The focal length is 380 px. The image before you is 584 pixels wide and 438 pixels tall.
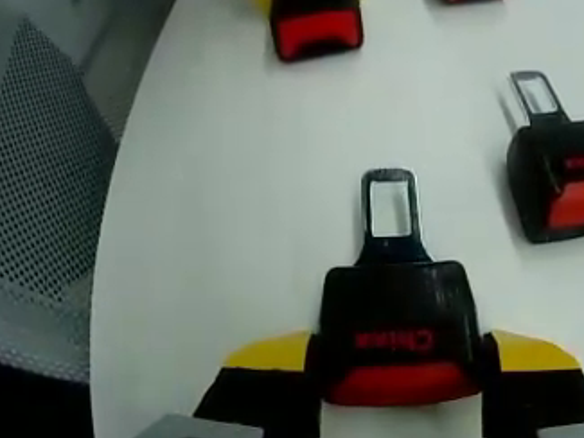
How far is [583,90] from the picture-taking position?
0.16 metres

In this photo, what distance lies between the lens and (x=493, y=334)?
0.320 feet

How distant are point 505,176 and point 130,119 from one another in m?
0.21

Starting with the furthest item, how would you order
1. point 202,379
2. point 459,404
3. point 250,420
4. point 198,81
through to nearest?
1. point 198,81
2. point 202,379
3. point 459,404
4. point 250,420

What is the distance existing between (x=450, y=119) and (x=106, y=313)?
0.19m

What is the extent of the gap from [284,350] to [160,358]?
71 mm

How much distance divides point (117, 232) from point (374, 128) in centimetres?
13.8

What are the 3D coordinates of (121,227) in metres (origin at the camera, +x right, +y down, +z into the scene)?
(-0.087, 0.006, 0.180)

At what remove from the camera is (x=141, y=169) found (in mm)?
196

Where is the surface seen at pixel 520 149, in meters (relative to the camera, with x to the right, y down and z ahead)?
(0.089, -0.026, 0.128)

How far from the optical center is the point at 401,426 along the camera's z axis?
113mm

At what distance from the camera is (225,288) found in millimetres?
153

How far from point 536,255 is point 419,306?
0.06 m

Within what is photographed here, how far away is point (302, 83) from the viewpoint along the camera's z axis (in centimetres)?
20.1

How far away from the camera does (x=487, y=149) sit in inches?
6.16

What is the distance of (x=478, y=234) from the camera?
0.14 m

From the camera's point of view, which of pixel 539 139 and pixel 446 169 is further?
pixel 446 169

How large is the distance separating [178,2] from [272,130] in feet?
0.65

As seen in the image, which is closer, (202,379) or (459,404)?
(459,404)

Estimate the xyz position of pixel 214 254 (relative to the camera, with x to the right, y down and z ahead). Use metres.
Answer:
(-0.033, 0.015, 0.161)

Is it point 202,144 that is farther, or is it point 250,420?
point 202,144

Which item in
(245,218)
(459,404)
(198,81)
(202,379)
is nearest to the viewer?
(459,404)

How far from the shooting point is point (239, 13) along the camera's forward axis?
0.837ft
